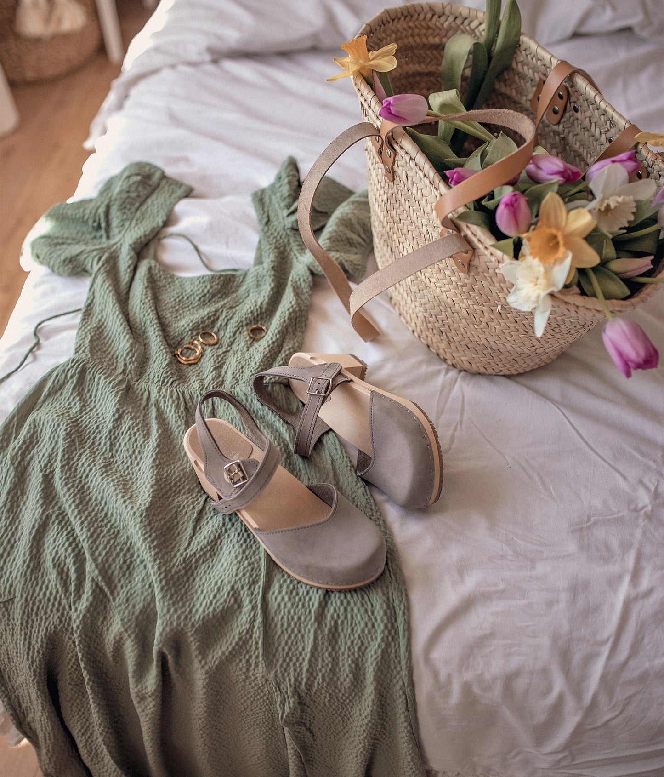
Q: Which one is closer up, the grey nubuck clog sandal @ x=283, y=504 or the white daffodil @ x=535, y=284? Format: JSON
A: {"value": "white daffodil"}
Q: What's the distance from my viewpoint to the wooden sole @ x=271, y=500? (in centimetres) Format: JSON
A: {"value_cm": 100.4}
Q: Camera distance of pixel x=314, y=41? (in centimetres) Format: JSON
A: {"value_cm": 149.1}
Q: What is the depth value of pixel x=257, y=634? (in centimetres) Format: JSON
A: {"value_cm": 92.2}
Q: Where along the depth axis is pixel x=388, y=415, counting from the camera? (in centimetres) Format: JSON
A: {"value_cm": 100.0}
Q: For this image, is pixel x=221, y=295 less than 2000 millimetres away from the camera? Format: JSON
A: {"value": true}
